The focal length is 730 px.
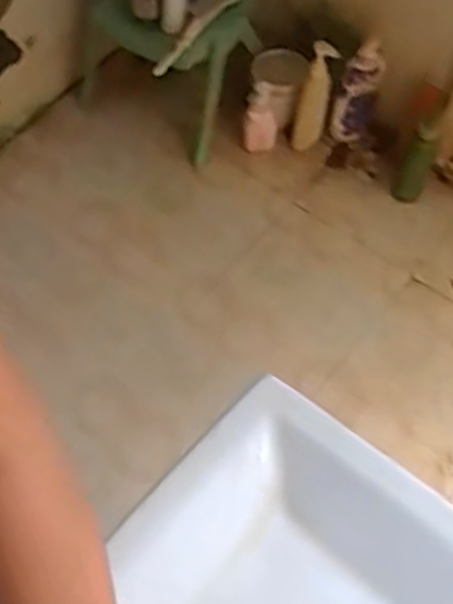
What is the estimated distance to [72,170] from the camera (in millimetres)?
1637

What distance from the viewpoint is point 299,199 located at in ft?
5.25

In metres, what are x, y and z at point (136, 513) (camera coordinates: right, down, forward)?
(-0.056, 0.133, 0.448)

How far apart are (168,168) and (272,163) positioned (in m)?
0.23

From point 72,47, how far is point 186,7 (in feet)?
0.83

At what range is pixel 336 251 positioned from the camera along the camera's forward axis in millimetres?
1529

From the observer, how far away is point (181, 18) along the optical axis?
4.861ft

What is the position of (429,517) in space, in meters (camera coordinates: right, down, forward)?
(0.128, 0.136, 0.457)

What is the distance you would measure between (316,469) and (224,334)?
944 millimetres

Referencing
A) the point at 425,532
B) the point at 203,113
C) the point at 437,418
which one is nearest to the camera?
the point at 425,532

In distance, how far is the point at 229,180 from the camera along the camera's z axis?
1610 mm

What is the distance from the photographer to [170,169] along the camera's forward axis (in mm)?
1643

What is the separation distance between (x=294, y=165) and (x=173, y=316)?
0.46m

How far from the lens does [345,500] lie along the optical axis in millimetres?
466

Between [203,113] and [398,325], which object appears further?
[203,113]

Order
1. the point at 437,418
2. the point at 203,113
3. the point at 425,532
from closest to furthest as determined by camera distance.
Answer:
1. the point at 425,532
2. the point at 437,418
3. the point at 203,113

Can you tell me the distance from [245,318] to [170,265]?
0.627 feet

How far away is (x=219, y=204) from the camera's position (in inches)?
62.37

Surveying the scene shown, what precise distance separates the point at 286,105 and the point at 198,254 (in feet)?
1.18

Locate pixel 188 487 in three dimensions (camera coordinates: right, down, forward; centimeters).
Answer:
(-2.5, 12.0, 46.1)

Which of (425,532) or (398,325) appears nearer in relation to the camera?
(425,532)

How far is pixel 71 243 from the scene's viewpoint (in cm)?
150.4
